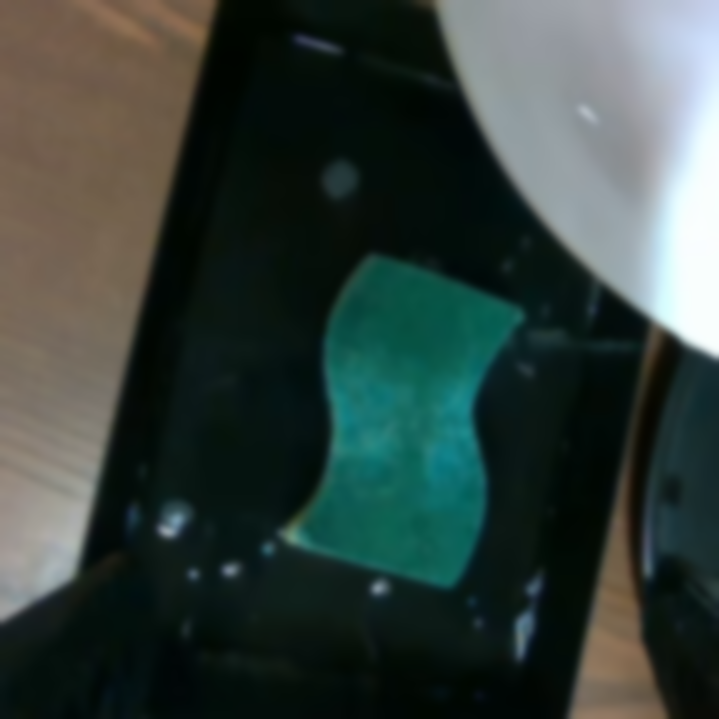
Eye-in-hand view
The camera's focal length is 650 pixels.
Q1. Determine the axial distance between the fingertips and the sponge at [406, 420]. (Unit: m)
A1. 0.142

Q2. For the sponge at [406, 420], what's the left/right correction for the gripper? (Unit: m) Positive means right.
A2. 0.004

